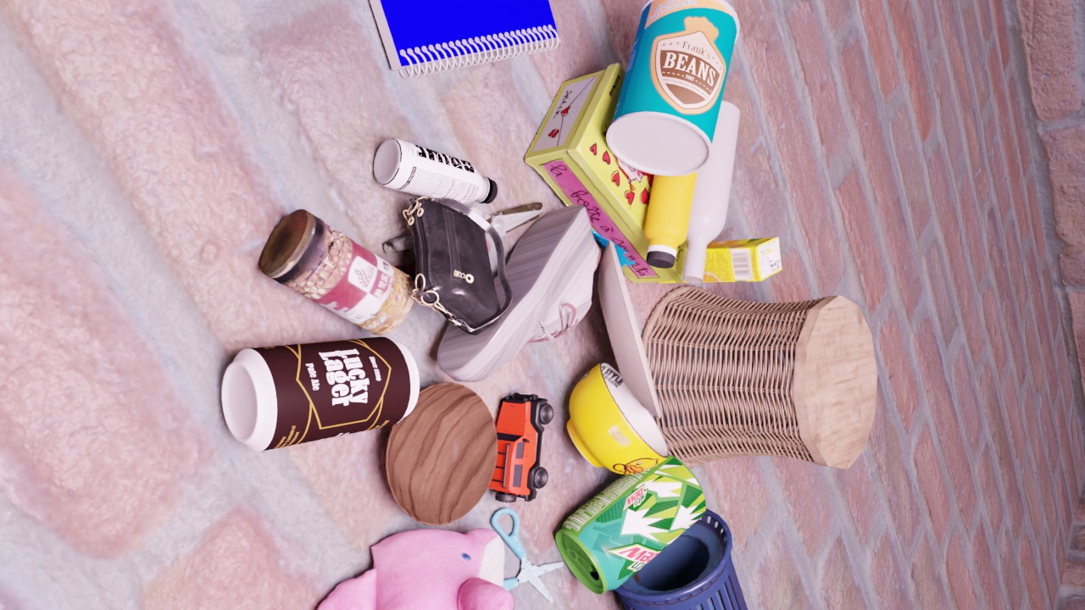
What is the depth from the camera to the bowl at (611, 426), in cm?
79.5
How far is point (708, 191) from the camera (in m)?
0.81
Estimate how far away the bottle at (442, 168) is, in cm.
67.5
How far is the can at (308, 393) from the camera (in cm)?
57.2
